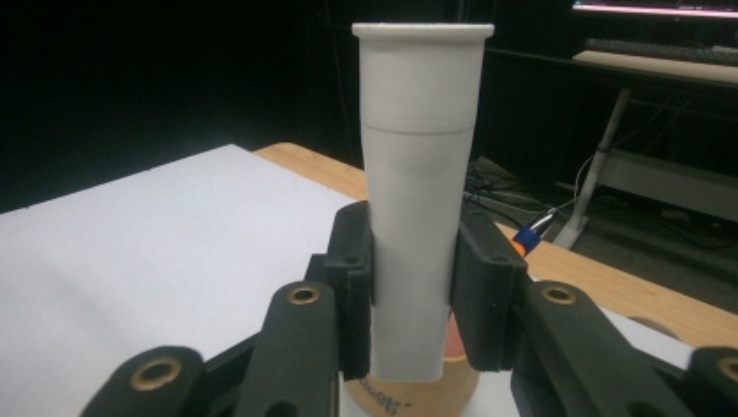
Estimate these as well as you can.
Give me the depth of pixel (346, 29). 129.8 centimetres
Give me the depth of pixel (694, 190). 134.3 centimetres
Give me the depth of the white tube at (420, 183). 7.3 centimetres
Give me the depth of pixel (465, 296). 8.1 centimetres
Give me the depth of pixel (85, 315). 27.7 centimetres
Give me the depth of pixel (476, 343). 7.7 centimetres
